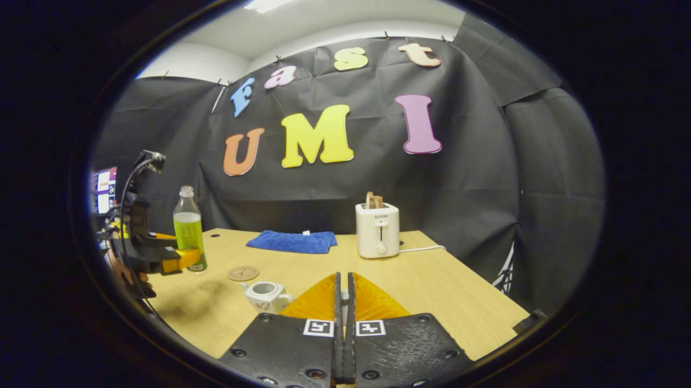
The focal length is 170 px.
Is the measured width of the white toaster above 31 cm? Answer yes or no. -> no
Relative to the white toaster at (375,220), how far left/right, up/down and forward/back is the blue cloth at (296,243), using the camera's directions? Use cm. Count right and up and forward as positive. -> [-27.7, -12.8, +14.9]
